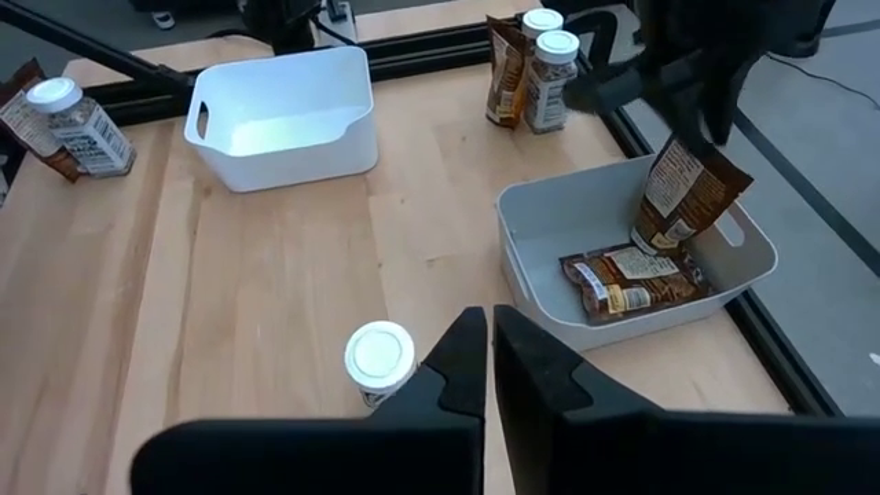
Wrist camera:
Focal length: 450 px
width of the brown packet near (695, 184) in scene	6.8 centimeters
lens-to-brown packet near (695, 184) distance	35.8 centimeters
